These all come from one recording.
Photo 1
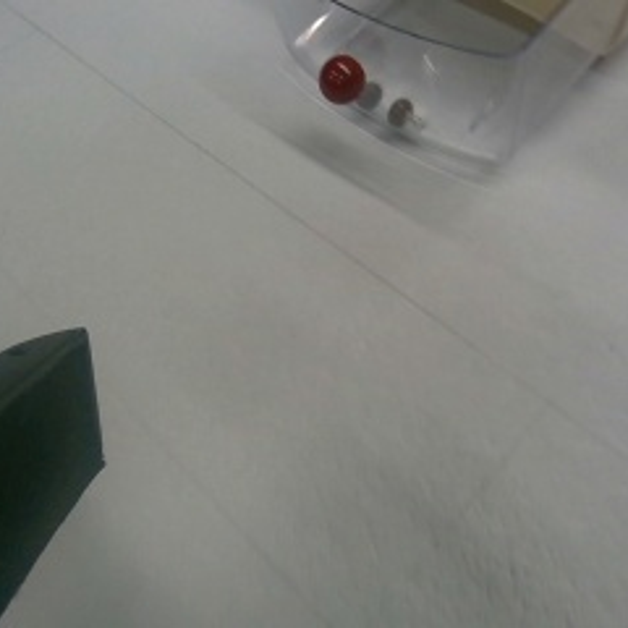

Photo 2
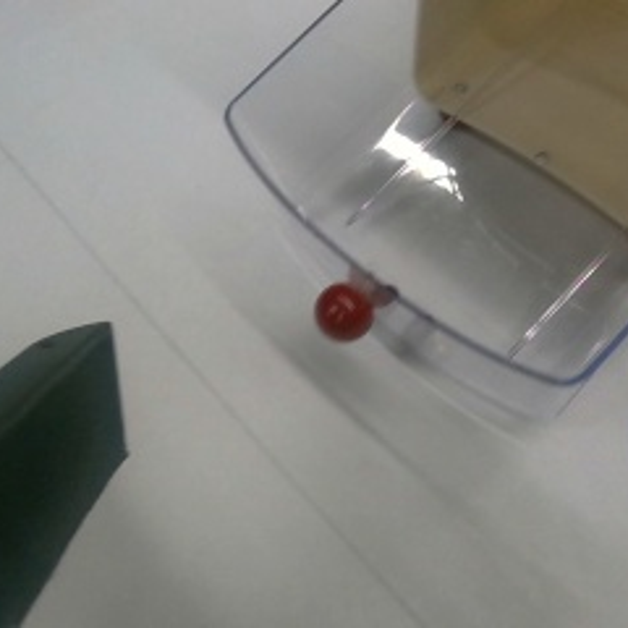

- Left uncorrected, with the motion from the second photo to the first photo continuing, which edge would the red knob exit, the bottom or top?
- top
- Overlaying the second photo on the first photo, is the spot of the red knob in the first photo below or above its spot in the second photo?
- above
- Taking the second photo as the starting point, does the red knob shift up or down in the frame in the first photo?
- up
